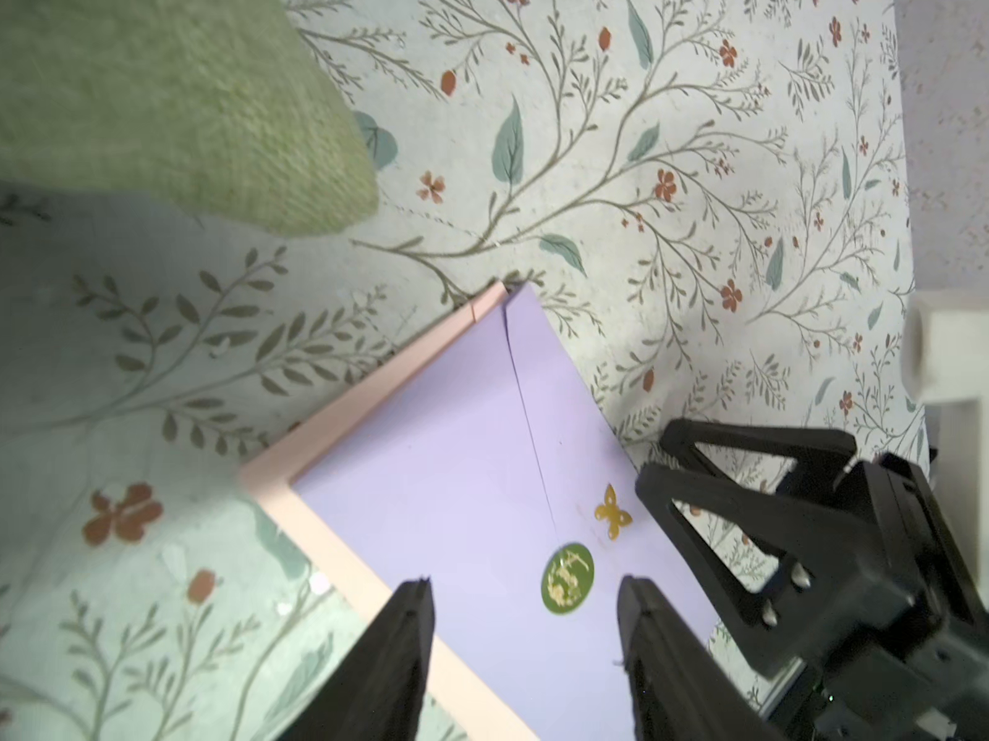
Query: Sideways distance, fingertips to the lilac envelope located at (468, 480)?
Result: Close to 0.025 m left.
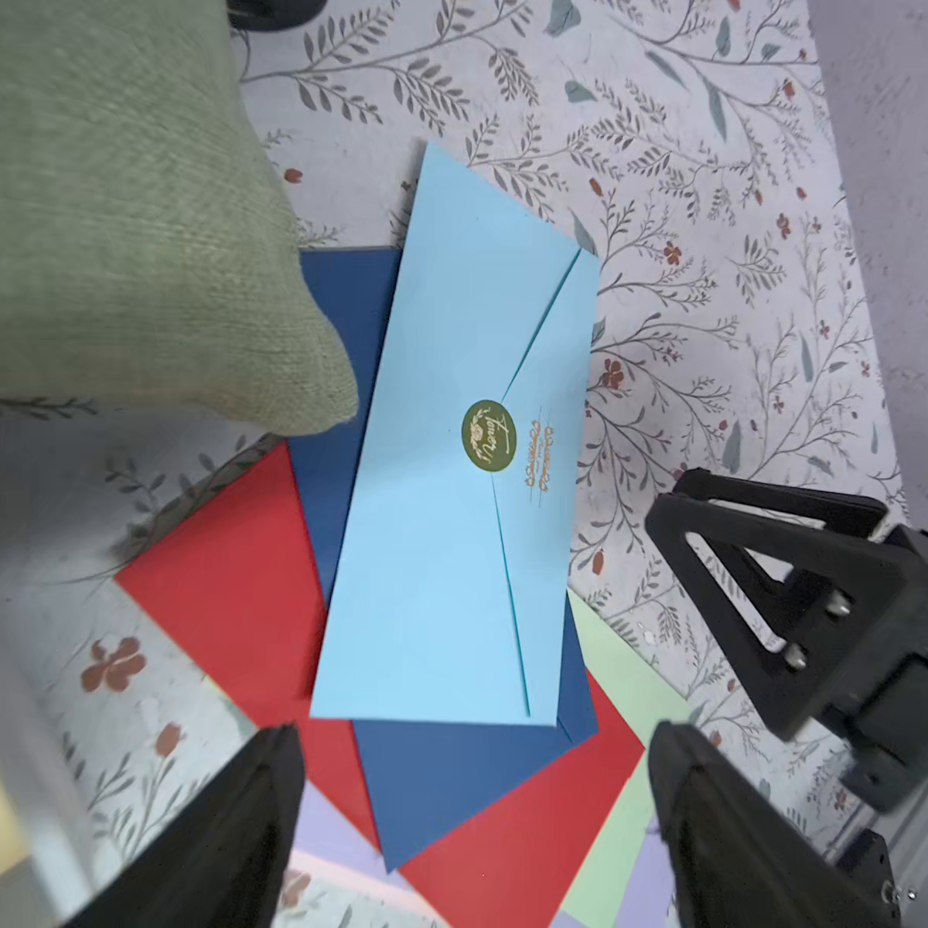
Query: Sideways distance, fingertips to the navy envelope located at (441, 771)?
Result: Close to 0.020 m left.
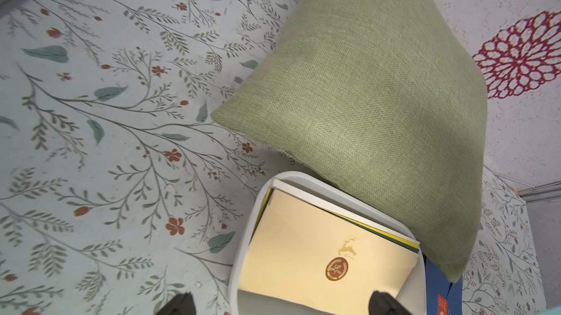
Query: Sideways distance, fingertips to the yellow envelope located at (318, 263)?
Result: Close to 0.030 m right.
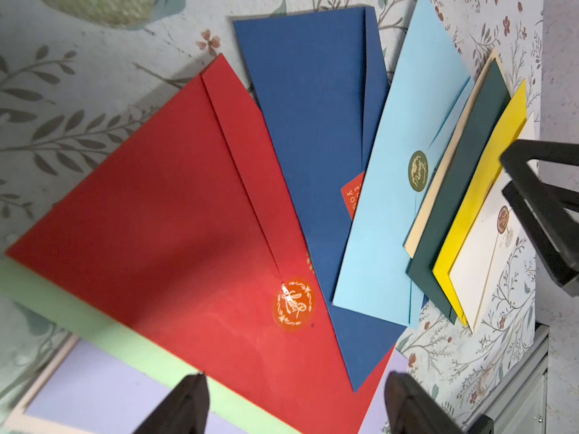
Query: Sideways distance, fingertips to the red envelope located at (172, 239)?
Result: Close to 0.058 m left.
